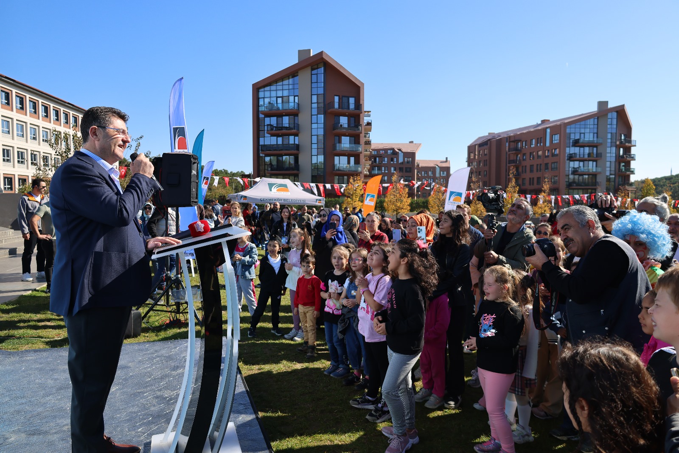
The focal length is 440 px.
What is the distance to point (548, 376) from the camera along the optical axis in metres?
4.40

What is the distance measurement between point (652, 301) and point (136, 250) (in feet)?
9.49

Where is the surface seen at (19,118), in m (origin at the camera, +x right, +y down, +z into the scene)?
(-36.88, -12.41, 50.66)

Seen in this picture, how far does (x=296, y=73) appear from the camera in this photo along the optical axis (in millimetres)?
51719

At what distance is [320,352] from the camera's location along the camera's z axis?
20.3ft

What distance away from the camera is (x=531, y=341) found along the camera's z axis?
3857 millimetres

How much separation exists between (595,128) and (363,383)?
7522cm

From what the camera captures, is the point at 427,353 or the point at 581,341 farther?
the point at 427,353

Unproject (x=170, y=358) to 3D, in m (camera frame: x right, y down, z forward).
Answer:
(-2.04, 1.60, 5.33)

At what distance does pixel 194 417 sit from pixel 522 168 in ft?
263

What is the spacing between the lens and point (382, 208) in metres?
51.0

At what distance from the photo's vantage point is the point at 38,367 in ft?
16.5

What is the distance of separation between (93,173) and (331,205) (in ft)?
157

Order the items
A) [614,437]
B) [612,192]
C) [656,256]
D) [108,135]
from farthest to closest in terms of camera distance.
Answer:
1. [612,192]
2. [656,256]
3. [108,135]
4. [614,437]

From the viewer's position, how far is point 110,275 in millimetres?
2475

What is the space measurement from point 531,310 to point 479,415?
1.17 meters

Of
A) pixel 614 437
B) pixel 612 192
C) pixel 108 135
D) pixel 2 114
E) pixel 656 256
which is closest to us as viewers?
pixel 614 437

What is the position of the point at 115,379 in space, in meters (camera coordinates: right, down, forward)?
(-2.37, 1.62, 4.66)

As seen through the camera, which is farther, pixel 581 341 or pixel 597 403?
pixel 581 341

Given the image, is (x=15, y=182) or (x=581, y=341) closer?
(x=581, y=341)

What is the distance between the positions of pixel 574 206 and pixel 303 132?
5157cm

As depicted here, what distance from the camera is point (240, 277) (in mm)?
7355

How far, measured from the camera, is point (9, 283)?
1005 centimetres
